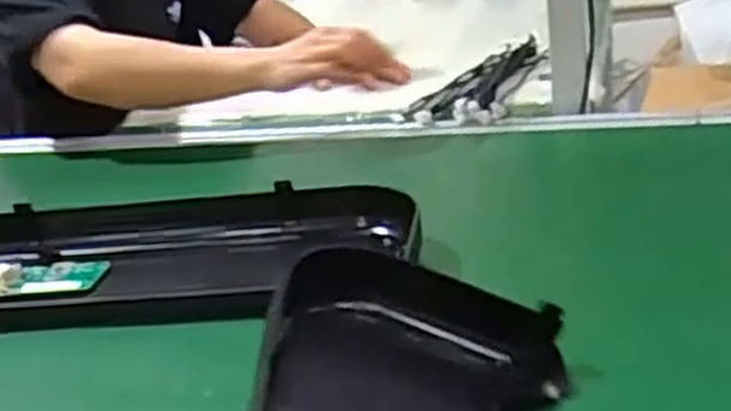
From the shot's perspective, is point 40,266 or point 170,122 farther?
point 170,122

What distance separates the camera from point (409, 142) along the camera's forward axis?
1.04 metres

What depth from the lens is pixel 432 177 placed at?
1.05m

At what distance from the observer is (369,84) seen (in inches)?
47.91

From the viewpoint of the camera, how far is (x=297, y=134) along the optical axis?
43.43 inches

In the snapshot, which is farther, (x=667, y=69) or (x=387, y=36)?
(x=667, y=69)

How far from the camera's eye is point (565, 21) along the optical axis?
0.99 m

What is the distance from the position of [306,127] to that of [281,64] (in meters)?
0.13

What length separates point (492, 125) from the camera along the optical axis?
40.68 inches

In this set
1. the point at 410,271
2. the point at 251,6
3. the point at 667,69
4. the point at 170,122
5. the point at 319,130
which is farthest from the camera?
the point at 667,69

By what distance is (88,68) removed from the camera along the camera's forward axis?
1.07 m

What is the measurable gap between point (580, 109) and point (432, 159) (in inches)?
6.82

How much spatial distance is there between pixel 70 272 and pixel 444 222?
0.42m

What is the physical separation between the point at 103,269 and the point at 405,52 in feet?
2.25

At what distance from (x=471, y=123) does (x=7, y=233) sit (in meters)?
0.48

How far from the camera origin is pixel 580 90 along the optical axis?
102.2 cm

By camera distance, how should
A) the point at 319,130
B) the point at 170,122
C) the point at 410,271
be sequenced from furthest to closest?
the point at 170,122
the point at 319,130
the point at 410,271

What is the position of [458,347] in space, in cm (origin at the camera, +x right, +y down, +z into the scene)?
(5.7, 8.7, 57.9)

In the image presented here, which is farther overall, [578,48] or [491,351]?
[578,48]

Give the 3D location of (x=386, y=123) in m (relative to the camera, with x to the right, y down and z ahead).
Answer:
(0.025, -0.093, 1.079)

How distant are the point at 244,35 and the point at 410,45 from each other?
0.26 meters

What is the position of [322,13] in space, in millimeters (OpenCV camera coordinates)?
(-78, -354, 1756)

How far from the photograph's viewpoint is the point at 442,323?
0.57 m
